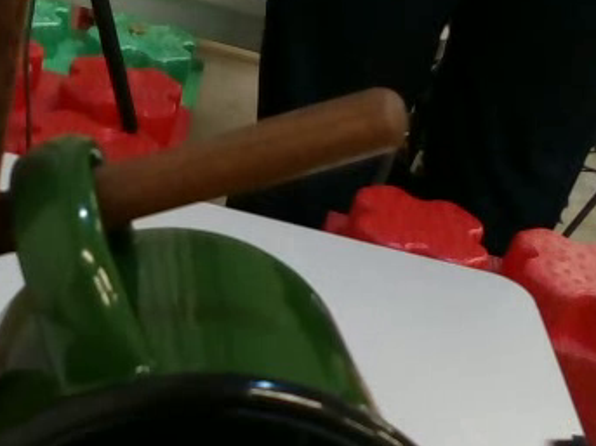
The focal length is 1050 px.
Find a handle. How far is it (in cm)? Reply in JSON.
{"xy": [91, 328], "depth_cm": 14.5}
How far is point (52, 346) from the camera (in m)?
0.149
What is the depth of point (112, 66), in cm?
95.2
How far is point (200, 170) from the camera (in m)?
0.149
